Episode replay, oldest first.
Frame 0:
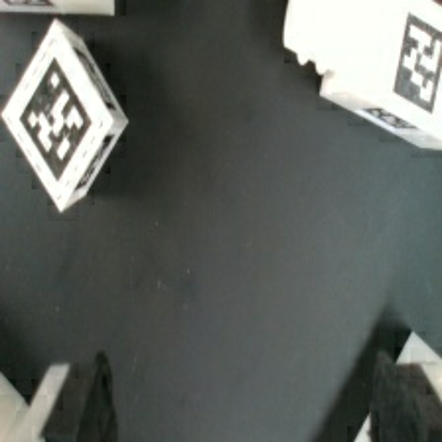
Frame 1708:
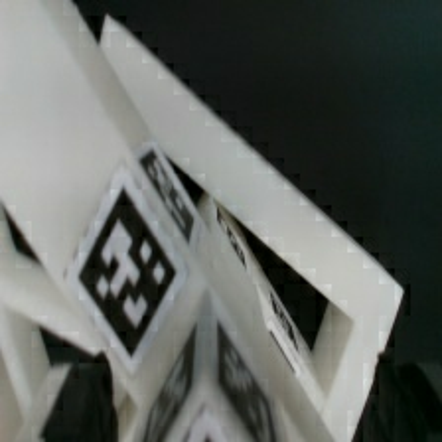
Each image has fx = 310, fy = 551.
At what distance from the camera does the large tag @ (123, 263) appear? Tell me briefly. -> Close to 8.7 centimeters.
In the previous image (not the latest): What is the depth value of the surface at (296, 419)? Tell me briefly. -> 17.8 centimeters from the camera.
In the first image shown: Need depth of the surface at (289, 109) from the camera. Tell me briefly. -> Approximately 16.2 centimeters.
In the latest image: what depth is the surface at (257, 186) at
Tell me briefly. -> I'd estimate 15.5 centimeters.
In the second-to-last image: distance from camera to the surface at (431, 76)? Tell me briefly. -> 13.9 centimeters.
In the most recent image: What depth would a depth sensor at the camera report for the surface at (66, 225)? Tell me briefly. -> Close to 8.6 centimeters.
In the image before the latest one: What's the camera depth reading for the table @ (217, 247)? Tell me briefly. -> Roughly 16.5 centimeters.
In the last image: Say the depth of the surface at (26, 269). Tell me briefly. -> It's 10.3 centimeters away.
